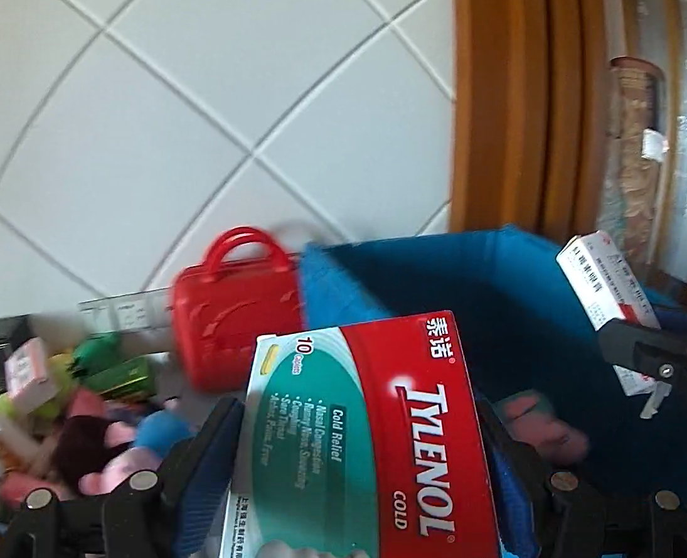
Depth to the point at 673,412, please.
approximately 14.5 in

How distant is the point at 673,412 from the point at 26,350?
approximately 40.6 in

what depth is the point at 244,362 at
approximately 26.6 in

Could you tell me how far apart the point at 87,152 and the point at 461,530 really are?
approximately 31.5 in

What depth does the camera see the point at 604,28 at?
approximately 28.4 in

What's the depth to the point at 26,350?
approximately 19.5 in

Could you estimate how far the point at 461,530 is from the camera?
approximately 2.7 in

